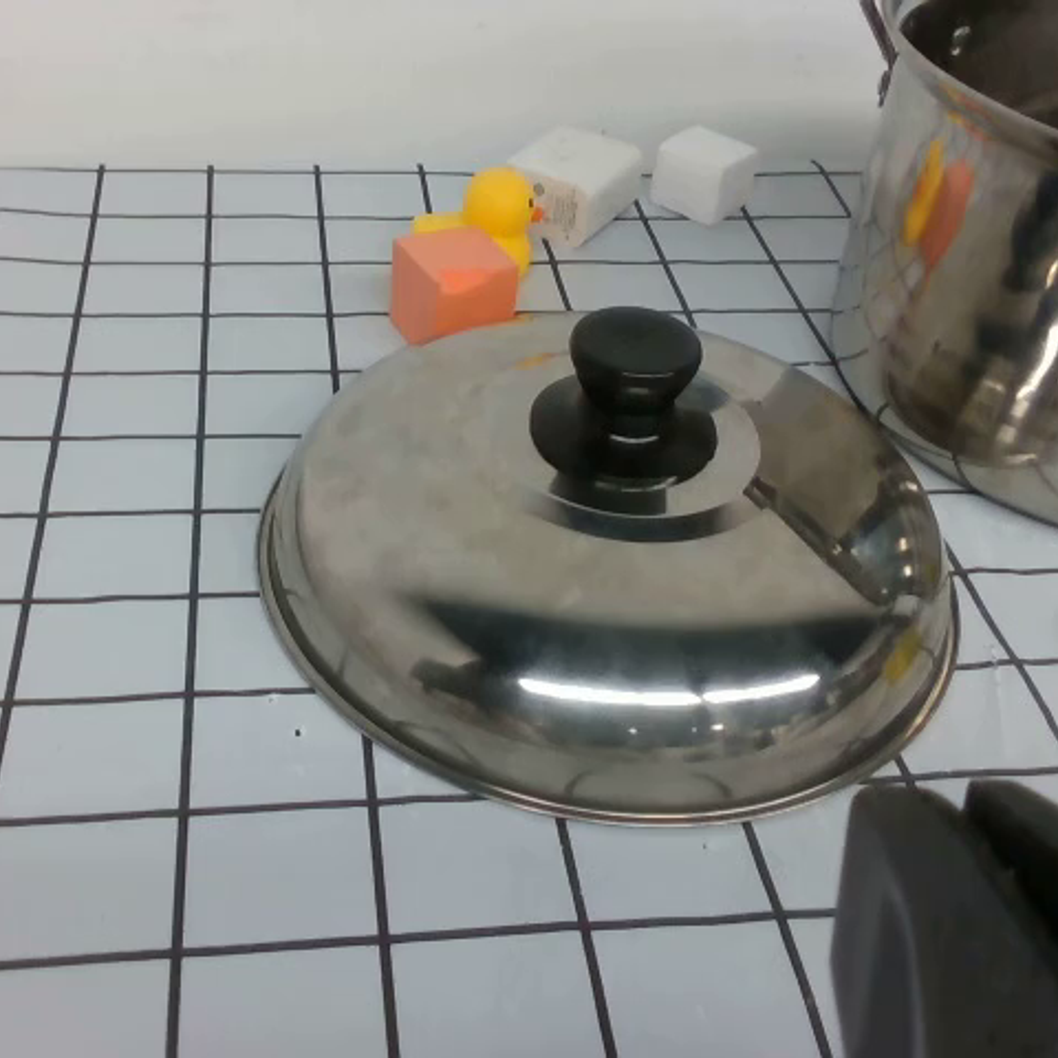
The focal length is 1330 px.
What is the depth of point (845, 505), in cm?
37.7
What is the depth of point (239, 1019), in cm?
29.8
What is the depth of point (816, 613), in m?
0.345
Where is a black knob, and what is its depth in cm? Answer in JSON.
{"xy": [635, 358], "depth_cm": 35.6}
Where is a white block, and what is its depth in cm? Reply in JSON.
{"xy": [585, 175], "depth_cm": 57.6}
